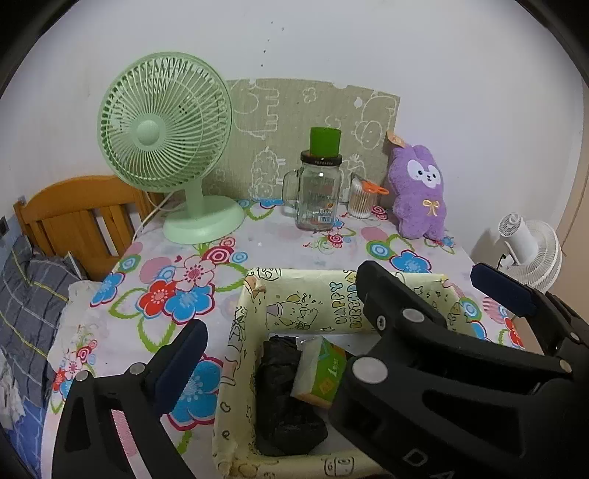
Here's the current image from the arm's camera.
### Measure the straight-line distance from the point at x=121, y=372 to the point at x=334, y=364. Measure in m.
around 0.240 m

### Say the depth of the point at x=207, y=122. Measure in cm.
around 23.4 cm

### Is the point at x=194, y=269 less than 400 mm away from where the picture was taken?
yes

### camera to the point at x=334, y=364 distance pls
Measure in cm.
around 16.6 cm

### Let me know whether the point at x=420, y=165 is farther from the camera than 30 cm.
yes

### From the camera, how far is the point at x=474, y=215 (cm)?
around 55.9 cm

